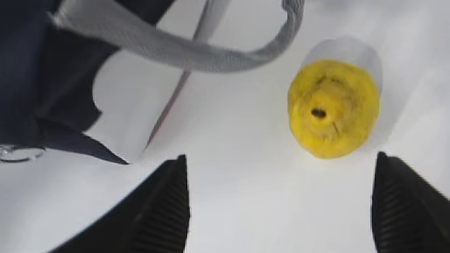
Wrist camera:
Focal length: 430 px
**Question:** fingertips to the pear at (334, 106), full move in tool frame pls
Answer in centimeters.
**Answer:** 4.2 cm to the right, then 5.7 cm down, then 16.3 cm forward.

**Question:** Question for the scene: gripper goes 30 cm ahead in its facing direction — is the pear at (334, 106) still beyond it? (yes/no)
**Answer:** No.

